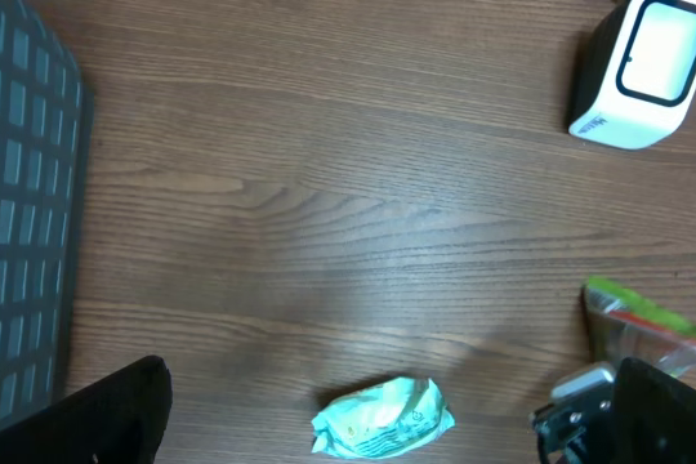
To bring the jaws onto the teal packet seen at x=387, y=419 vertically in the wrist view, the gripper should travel 222 millimetres down.
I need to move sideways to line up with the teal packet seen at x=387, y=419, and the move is 2 millimetres to the right.
